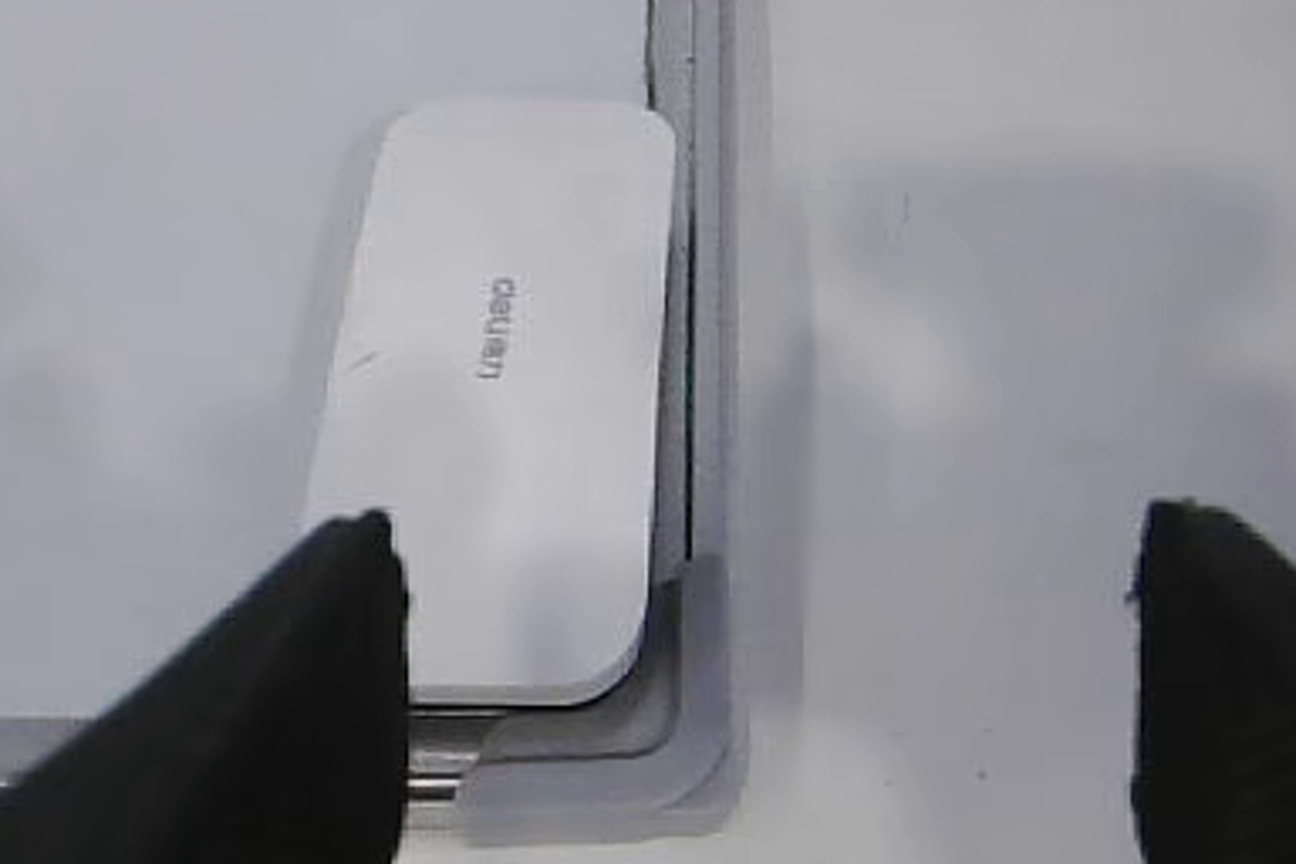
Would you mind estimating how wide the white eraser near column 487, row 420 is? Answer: Around 60 mm, I'd say.
